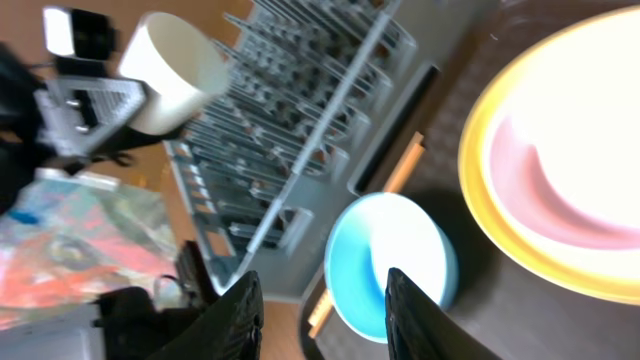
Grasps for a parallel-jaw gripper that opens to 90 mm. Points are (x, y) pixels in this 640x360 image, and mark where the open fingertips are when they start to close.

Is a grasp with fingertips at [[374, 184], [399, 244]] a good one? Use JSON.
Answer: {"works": true}

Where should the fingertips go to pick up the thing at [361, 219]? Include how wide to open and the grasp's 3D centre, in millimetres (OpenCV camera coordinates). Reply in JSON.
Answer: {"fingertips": [[391, 186], [395, 229]], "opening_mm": 41, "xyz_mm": [72, 27, 305]}

